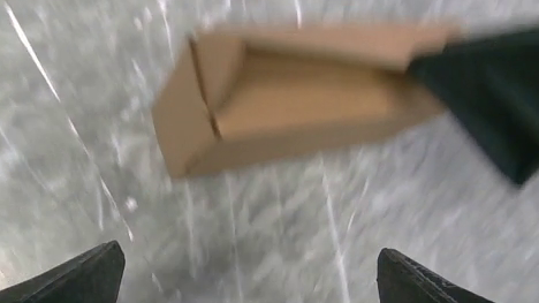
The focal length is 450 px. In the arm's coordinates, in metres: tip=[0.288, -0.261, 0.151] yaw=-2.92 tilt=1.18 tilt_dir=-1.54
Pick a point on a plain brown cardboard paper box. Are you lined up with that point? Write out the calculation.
Plain brown cardboard paper box: pixel (250, 96)
Where the gripper would land, going straight down: (164, 283)
Gap right in the picture: about 0.015 m
Gap up in the picture: about 0.082 m
Picture right, in the arm's axes = (cos(yaw), sin(yaw)) = (cos(-2.92), sin(-2.92)) = (-0.976, -0.220)
Picture up, in the arm's axes = (-sin(yaw), cos(yaw)) = (0.220, -0.976)
Move = gap right * picture right + gap up * picture up = 0.015 * (-0.976, -0.220) + 0.082 * (0.220, -0.976) = (0.003, -0.083) m
New position = tip + move = (0.288, -0.261) + (0.003, -0.083) = (0.291, -0.344) m
Distance to move = sqrt(0.003^2 + (-0.083)^2) = 0.083 m
Lined up (within 0.02 m)? 0.083 >= 0.02, so no
